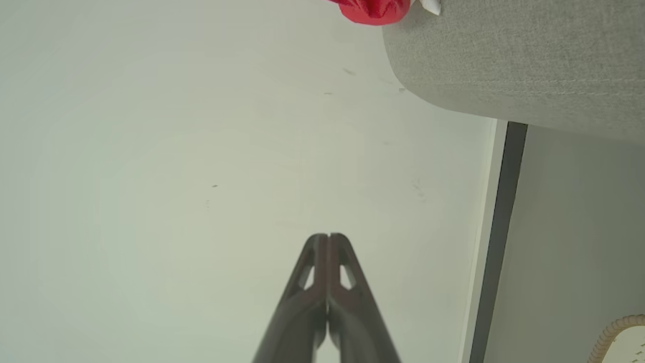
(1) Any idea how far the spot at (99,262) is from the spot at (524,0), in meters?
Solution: 0.764 meters.
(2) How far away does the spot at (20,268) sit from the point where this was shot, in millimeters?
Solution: 660 millimeters.
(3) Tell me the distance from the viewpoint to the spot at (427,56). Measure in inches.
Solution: 13.3 inches.
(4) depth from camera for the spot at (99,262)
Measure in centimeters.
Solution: 67.1 centimeters.
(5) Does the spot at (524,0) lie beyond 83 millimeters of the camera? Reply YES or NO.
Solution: YES.
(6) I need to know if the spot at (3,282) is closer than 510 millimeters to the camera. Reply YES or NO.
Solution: NO.
